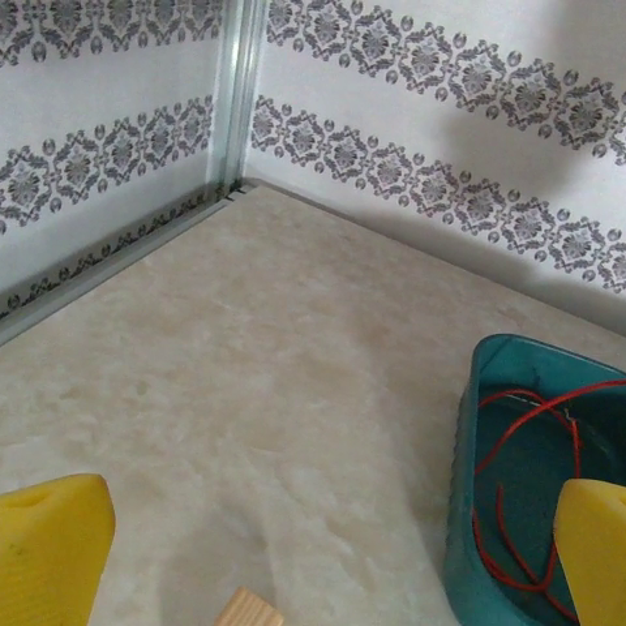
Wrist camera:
Suppose the teal tray at pixel <624, 442> gets bumped rightward in the photo. Does that move it toward the centre?
No
If you stood opposite the camera facing the lens, which side is the teal tray at pixel <624, 442> on, right or left?
Left
